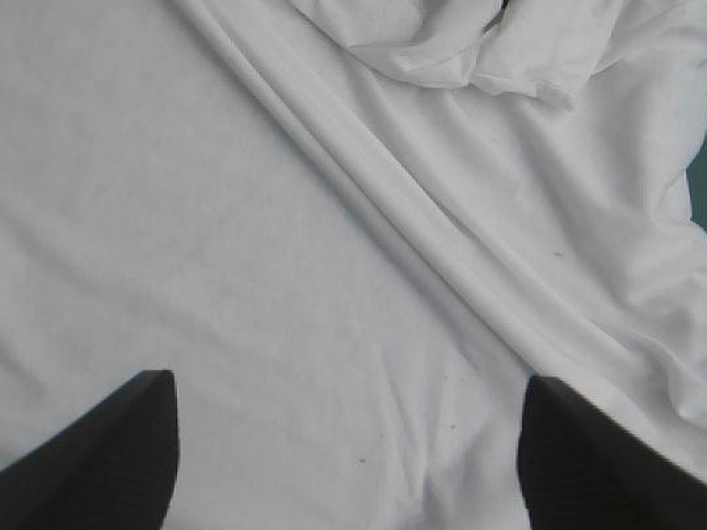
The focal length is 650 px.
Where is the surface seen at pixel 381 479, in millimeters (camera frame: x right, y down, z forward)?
(14, 113, 347)

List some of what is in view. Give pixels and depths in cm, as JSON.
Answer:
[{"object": "folded sleeve", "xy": [491, 37], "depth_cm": 37.3}]

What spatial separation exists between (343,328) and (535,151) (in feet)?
0.505

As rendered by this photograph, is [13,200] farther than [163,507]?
Yes

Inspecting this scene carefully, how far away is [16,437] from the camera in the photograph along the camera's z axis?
0.996ft

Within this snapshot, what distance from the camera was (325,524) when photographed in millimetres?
339

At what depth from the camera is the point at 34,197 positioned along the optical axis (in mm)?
320

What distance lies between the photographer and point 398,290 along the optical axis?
1.170 ft

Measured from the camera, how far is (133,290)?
32.5 centimetres

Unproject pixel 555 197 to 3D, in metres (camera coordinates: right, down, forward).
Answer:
(0.118, -0.040, 0.381)

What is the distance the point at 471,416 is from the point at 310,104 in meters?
0.191

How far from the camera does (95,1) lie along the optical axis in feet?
1.095

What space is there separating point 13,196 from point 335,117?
167 mm

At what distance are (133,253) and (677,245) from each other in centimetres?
31.1

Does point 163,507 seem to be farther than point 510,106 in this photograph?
No

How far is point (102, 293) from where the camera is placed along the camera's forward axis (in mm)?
322

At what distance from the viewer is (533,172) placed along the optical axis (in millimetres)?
379
